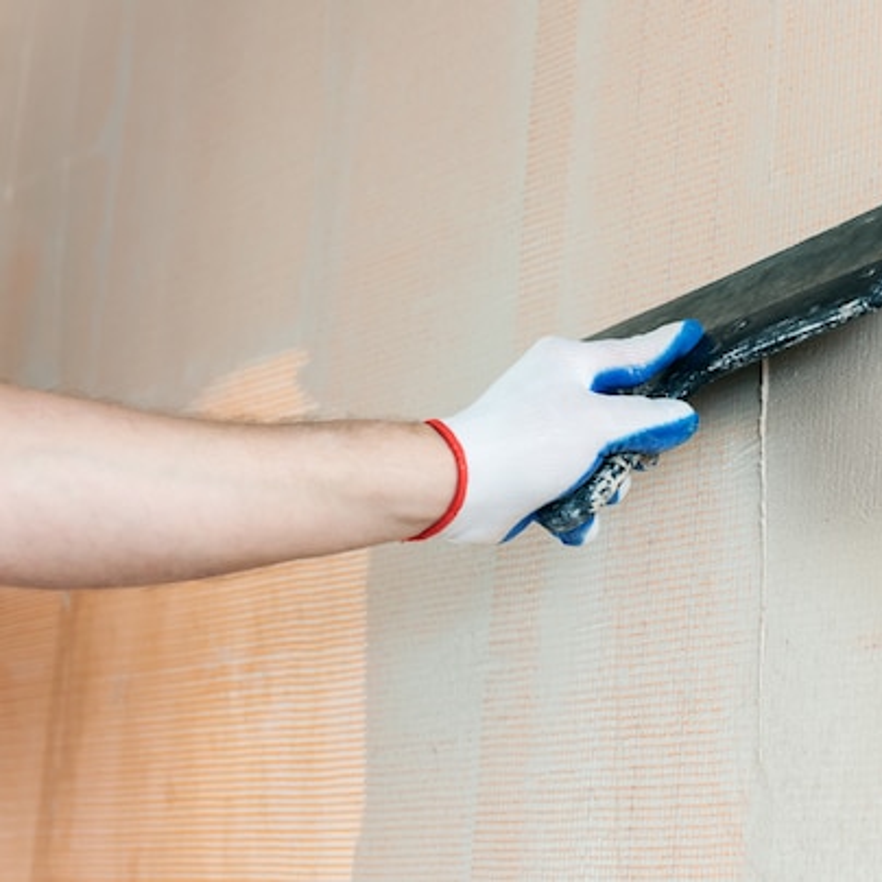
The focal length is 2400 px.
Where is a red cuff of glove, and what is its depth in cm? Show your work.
Position in the image: (459, 483)
Opposite edges: (439, 531), (455, 433)
Size in the image = √((455 - 439)² + (531 - 433)²) = 99 px
True size ≈ 5.4 cm
Distance from the camera = focal length × true size / size in the image = 2400 × 5.4 / 99 = 130.9 cm
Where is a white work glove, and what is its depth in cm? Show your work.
Position in the image: (562, 426)
Opposite edges: (437, 533), (699, 326)
Size in the image = √((699 - 437)² + (533 - 326)²) = 334 px
True size ≈ 18.2 cm
Distance from the camera = focal length × true size / size in the image = 2400 × 18.2 / 334 = 130.8 cm
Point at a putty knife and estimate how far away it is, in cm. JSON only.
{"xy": [767, 317], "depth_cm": 126.6}
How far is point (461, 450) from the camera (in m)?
1.288
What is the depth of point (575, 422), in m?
1.299
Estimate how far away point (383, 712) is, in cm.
155.8
